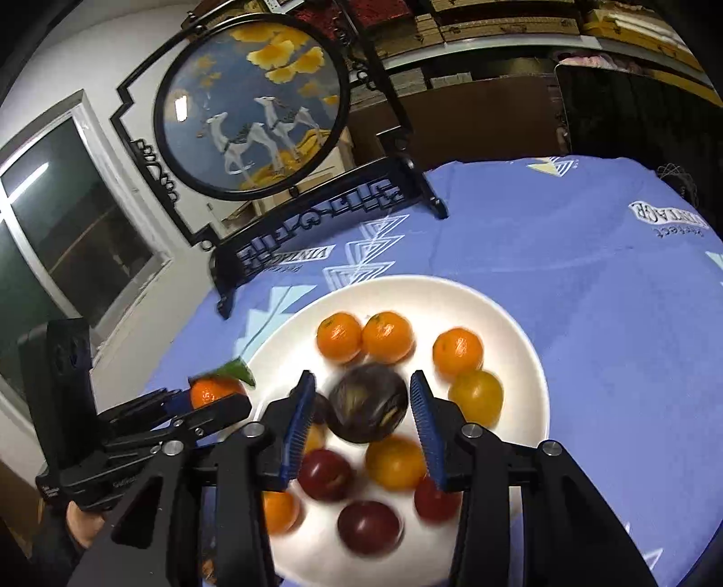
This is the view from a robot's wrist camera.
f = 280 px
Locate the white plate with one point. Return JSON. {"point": [488, 325]}
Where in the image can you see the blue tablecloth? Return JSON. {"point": [565, 253]}
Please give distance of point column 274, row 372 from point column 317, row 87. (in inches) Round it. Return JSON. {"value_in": 15}
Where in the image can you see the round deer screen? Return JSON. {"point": [253, 118]}
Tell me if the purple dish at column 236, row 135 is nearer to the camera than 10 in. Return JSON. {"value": null}
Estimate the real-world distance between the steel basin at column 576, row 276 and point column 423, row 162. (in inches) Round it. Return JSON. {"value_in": null}
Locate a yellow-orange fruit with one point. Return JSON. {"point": [477, 398]}
